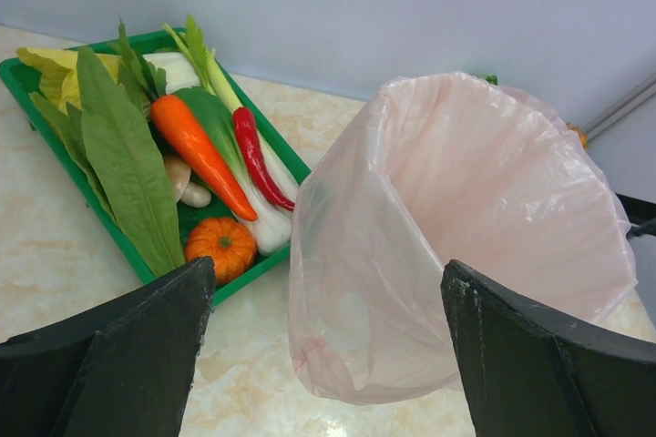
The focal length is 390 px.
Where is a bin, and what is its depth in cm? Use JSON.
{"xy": [460, 228], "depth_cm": 41.1}
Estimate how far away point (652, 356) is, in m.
0.06
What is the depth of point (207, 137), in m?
0.45
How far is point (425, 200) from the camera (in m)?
0.42
